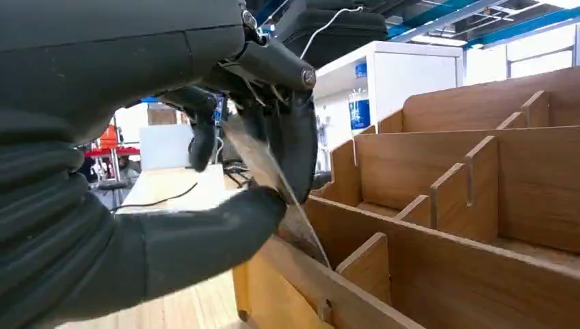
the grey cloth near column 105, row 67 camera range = Grey cloth not visible.
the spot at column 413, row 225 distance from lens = 9.4 cm.
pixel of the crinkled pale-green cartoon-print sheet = No crinkled pale-green cartoon-print sheet visible.
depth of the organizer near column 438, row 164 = 15.8 cm.
